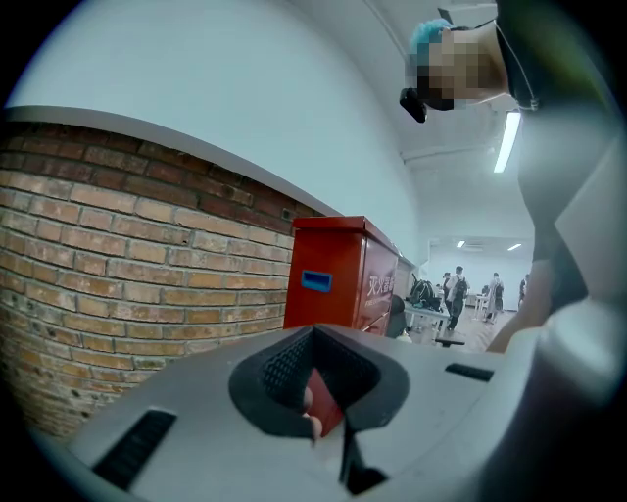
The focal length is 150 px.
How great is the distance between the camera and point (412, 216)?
6.628 feet

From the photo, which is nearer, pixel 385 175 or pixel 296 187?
pixel 296 187

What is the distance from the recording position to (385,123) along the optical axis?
3.812 feet

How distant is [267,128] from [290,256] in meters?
0.47

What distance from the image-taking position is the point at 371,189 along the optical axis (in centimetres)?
86.7

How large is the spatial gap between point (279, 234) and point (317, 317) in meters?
0.38

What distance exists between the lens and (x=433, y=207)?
104.70 inches

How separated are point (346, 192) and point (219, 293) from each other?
0.65 metres

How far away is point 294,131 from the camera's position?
42.1 centimetres

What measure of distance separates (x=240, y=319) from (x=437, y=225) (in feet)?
12.19

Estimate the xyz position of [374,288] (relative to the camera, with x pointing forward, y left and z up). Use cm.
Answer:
(31.0, -13.6, -8.3)

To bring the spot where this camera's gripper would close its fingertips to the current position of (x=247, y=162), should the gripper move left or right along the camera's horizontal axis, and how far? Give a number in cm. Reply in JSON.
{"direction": "left", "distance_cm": 18.4}

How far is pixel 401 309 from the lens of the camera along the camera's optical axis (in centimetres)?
116.0

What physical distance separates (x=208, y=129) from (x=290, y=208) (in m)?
0.40

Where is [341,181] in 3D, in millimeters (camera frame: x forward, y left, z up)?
(626, -125, 313)

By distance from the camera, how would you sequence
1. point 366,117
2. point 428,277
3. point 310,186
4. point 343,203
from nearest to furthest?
point 310,186, point 343,203, point 366,117, point 428,277

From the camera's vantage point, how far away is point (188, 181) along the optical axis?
336 mm

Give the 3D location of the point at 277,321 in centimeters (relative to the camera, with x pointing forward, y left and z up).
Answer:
(57.9, 15.0, -29.3)

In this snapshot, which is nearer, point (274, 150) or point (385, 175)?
point (274, 150)

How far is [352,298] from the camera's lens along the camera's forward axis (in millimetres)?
248

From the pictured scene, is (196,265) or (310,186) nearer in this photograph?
(196,265)

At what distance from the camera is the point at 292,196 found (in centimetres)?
53.8

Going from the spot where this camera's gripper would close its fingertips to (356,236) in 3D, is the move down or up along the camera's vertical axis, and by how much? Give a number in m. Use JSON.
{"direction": "up", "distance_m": 0.079}

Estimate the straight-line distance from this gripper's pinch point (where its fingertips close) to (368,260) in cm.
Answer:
19.6

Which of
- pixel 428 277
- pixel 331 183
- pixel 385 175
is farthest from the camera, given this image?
pixel 428 277

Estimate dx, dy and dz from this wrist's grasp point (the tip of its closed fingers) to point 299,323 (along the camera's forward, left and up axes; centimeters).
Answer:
(20.2, 4.0, -10.8)

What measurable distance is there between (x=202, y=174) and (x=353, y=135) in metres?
0.77
